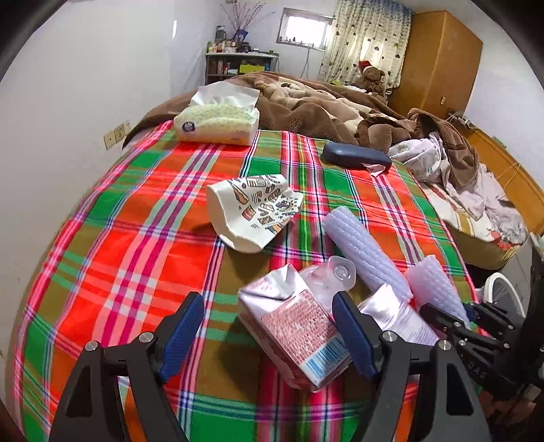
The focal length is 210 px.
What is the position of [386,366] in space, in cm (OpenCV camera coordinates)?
(4.2, 4.6, 5.6)

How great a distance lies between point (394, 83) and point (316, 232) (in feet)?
8.834

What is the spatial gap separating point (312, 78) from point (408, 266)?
257.1cm

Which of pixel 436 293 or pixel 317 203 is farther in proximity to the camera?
pixel 317 203

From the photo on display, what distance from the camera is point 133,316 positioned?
133 mm

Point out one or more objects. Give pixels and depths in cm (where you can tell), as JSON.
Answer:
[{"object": "brown blanket", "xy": [306, 102], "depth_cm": 52.0}, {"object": "crumpled printed paper cup", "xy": [252, 211], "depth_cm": 20.1}, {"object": "tissue pack", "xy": [218, 122], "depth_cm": 29.3}, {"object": "dark glasses case", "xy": [354, 156]}, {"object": "clear plastic cup", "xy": [330, 275]}, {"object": "plaid blanket", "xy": [143, 218], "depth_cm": 19.5}]

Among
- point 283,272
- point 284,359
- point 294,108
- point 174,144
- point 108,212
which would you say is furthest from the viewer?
point 294,108

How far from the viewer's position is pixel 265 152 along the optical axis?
12.44 inches

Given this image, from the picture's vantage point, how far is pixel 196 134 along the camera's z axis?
30.0 centimetres

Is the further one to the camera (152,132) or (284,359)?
(152,132)

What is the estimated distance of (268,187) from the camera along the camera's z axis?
0.665 feet

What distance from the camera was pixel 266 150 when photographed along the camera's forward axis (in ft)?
1.050

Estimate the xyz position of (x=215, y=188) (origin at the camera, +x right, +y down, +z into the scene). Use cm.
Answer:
(-4.7, -4.3, 17.3)

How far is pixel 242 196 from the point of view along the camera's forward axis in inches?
7.41

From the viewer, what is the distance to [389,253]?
0.702 feet

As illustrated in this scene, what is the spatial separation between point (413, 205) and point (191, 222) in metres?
0.339

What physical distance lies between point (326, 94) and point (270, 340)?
114.1cm

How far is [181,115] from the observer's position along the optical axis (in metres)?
0.285
